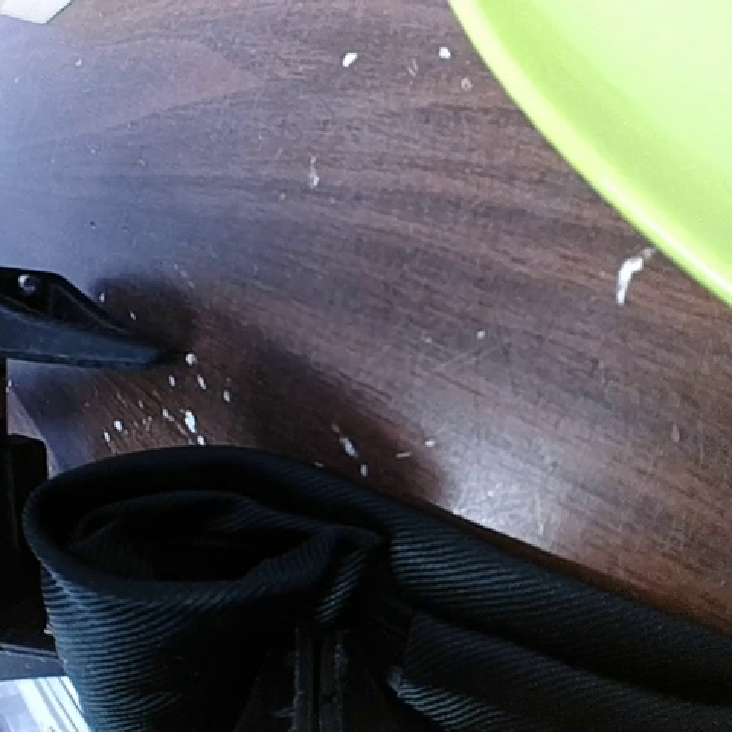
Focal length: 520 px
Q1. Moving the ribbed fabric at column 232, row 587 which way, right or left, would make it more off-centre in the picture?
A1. left

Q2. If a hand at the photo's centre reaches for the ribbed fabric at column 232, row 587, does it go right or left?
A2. left

